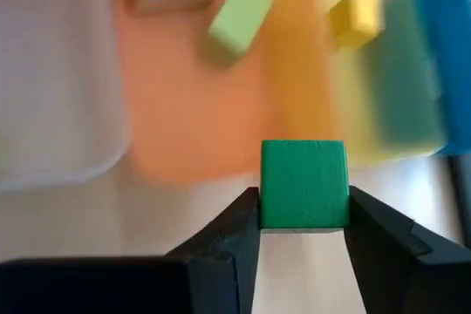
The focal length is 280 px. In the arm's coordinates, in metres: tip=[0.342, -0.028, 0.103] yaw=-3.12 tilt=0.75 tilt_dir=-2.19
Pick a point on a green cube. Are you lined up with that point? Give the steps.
Green cube: at (303, 169)
Spot straight below the gripper: (300, 205)
Offset right in the picture ≈ -0.009 m
Offset up in the picture ≈ 0.011 m
Picture right, in the arm's axes = (cos(yaw), sin(yaw)) = (cos(-3.12), sin(-3.12)) = (-1.000, -0.022)
Picture up, in the arm's axes = (-sin(yaw), cos(yaw)) = (0.022, -1.000)
Move = offset right × picture right + offset up × picture up = -0.009 × (-1.000, -0.022) + 0.011 × (0.022, -1.000) = (0.009, -0.011) m
Goal = tip + move = (0.342, -0.028) + (0.009, -0.011) = (0.351, -0.039) m
Length of the move = √(0.009² + (-0.011)²) = 0.014 m
Lined up (within 0.02 m)? 0.014 < 0.02, so yes
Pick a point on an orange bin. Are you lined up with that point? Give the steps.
Orange bin: at (207, 108)
Spot straight below the gripper: (300, 205)
Offset right in the picture ≈ -0.010 m
Offset up in the picture ≈ 0.076 m
Picture right, in the arm's axes = (cos(yaw), sin(yaw)) = (cos(-3.12), sin(-3.12)) = (-1.000, -0.022)
Picture up, in the arm's axes = (-sin(yaw), cos(yaw)) = (0.022, -1.000)
Move = offset right × picture right + offset up × picture up = -0.010 × (-1.000, -0.022) + 0.076 × (0.022, -1.000) = (0.012, -0.076) m
Goal = tip + move = (0.342, -0.028) + (0.012, -0.076) = (0.354, -0.104) m
Length of the move = √(0.012² + (-0.076)²) = 0.077 m
Lined up (within 0.02 m)? 0.077 ≥ 0.02, so no
